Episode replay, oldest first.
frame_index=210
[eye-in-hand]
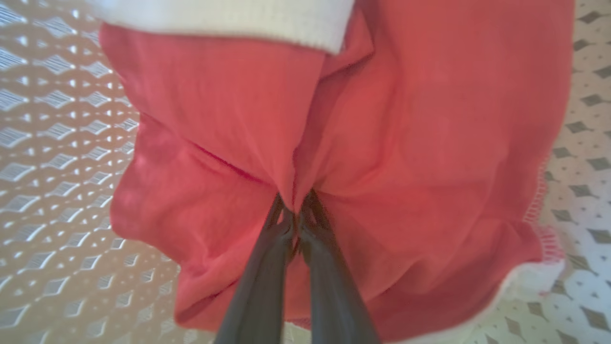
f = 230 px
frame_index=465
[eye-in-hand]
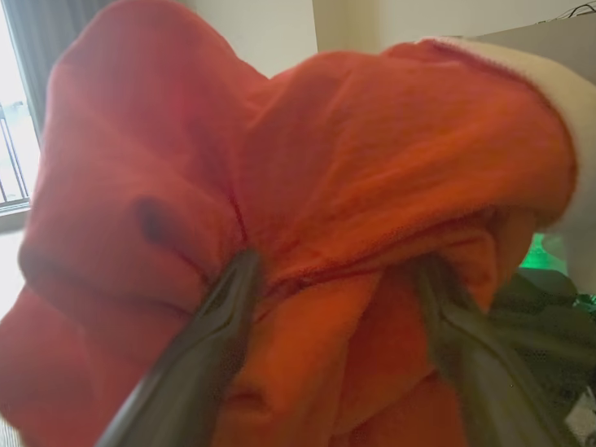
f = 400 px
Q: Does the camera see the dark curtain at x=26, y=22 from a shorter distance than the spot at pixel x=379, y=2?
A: No
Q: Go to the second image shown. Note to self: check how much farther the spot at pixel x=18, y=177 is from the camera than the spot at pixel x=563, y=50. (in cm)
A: Depth difference is 190.9 centimetres.
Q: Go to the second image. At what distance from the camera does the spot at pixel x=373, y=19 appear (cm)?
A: 202.9 centimetres from the camera.
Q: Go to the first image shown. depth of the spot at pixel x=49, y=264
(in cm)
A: Roughly 18.4 centimetres from the viewpoint.
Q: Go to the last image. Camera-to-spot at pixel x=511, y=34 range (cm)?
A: Roughly 129.9 centimetres from the viewpoint.
